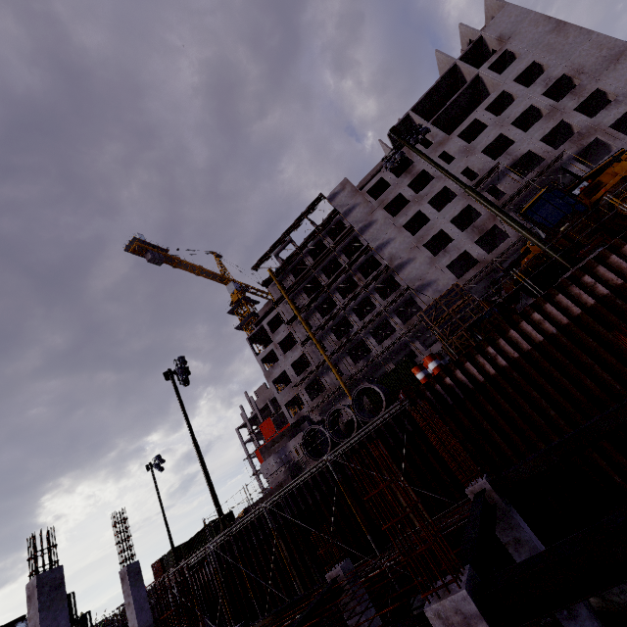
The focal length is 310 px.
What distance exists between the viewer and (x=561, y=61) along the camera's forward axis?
114 ft

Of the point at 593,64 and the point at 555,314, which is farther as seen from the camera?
the point at 593,64

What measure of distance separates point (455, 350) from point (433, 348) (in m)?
23.7

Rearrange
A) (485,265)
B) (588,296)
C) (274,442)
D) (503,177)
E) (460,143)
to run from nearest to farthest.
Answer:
(588,296) → (274,442) → (485,265) → (503,177) → (460,143)

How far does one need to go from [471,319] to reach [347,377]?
1109 inches

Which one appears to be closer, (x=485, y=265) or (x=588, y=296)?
(x=588, y=296)

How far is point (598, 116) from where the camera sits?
105ft

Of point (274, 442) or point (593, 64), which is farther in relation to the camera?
point (593, 64)

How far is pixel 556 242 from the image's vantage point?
1505 cm

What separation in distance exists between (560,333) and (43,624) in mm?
17320

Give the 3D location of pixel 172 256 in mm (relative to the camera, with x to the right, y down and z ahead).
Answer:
(-26654, -10866, 59438)

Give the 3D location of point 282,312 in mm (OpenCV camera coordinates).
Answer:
(-4676, -223, 47500)

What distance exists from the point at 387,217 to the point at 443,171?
2750cm

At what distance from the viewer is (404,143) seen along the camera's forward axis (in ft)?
54.7

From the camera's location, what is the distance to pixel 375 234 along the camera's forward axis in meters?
42.3

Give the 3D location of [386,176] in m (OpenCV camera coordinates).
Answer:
(10.04, -18.80, 43.12)

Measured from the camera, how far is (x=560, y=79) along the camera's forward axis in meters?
35.7

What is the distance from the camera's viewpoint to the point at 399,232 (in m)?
40.6

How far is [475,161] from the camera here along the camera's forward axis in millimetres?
37406

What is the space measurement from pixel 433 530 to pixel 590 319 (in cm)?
1068

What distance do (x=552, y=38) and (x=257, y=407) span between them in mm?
79556

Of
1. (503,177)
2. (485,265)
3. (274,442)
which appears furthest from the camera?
(503,177)

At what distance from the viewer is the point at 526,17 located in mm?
37562
